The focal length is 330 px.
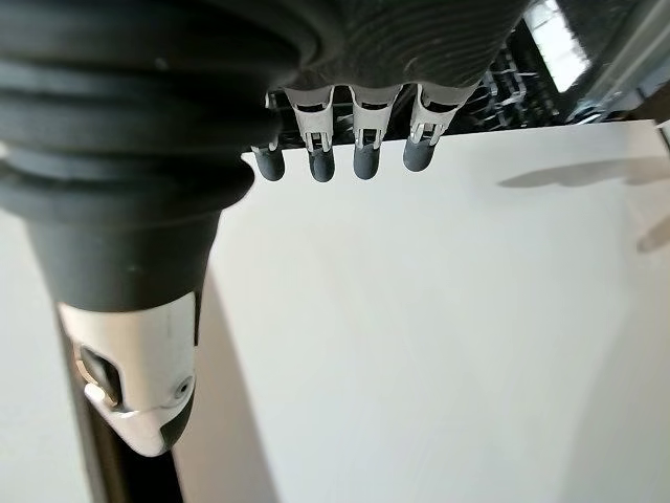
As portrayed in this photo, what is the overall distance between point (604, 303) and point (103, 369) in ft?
1.290

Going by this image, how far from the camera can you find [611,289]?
0.319 metres

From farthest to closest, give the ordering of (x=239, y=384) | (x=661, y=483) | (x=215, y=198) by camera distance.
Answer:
(x=661, y=483)
(x=239, y=384)
(x=215, y=198)

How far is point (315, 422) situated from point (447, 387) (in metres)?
0.099

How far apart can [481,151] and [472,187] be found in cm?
4.0

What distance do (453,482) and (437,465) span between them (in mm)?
16

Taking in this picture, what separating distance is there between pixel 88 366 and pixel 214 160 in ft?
0.153

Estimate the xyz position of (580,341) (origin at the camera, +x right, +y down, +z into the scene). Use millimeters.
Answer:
(224, 66, 287)

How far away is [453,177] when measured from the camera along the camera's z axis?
11.20 inches

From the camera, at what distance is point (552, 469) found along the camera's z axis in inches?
9.64

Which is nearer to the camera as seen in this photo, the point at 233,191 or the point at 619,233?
the point at 233,191

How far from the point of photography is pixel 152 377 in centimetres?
6.8

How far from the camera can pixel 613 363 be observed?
0.294 m

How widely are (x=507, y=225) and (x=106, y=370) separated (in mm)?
312

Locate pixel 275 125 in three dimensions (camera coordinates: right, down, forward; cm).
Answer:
(-0.9, -2.7, 6.3)

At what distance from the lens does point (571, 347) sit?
28.2 cm

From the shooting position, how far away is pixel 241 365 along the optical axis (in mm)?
190

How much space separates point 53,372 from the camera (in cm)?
14.6

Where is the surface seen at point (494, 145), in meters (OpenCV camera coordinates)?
(0.162, -0.112, 0.312)

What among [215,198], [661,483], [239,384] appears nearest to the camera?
[215,198]

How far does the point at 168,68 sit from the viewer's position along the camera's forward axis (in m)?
0.043

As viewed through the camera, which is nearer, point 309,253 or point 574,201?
point 309,253

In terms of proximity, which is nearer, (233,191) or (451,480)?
(233,191)
